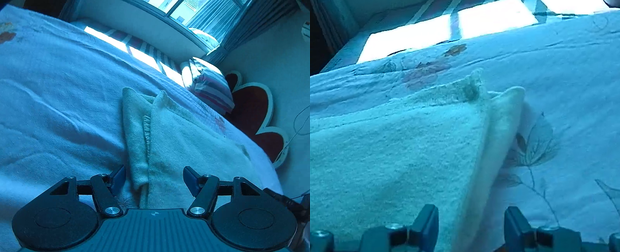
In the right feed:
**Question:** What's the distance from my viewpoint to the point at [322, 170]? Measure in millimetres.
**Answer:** 260 millimetres.

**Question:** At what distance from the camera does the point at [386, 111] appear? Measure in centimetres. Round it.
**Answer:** 30 centimetres.

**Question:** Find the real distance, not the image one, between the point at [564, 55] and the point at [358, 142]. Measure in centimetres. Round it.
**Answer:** 20 centimetres.

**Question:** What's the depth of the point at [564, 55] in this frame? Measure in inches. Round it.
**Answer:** 12 inches.

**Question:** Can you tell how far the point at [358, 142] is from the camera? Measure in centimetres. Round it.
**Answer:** 27 centimetres.

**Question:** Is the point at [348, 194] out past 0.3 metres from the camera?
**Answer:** No.

